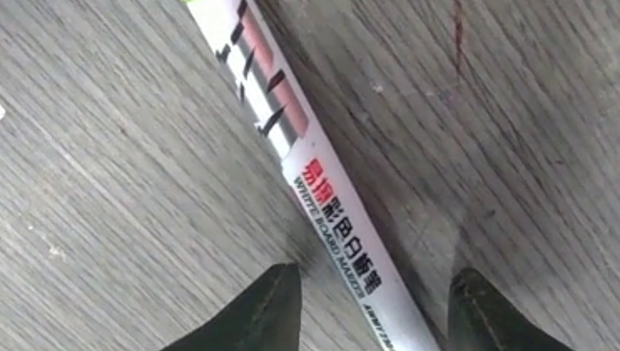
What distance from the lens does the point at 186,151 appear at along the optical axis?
5.70 inches

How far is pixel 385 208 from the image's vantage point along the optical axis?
0.141 m

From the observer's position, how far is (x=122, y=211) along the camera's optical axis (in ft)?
0.514

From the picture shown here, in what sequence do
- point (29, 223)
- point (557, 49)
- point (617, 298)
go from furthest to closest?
point (29, 223)
point (617, 298)
point (557, 49)

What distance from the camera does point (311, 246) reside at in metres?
0.150

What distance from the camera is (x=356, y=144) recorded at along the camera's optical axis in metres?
0.136

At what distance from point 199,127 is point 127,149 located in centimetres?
1.7

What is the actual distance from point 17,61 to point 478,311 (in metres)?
0.097

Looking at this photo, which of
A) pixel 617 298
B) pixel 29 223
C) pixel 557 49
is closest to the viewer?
pixel 557 49

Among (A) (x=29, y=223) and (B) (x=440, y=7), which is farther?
(A) (x=29, y=223)

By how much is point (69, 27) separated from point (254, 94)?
4.0 cm

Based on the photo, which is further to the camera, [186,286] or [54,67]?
[186,286]

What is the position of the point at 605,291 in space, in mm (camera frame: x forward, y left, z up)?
(140, -60, -23)

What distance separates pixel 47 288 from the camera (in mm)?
173

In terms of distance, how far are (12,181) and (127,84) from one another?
3.9 centimetres

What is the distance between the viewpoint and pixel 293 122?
0.404 ft

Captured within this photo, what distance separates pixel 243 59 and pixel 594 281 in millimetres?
81

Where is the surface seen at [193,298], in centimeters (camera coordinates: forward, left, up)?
(16.5, 2.6, -2.8)

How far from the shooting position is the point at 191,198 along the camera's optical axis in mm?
151

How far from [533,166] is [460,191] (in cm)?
1.5

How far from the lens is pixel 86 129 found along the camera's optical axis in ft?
0.485

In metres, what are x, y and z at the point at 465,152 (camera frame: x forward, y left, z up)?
(0.131, -0.029, 0.004)

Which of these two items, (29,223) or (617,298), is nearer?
(617,298)
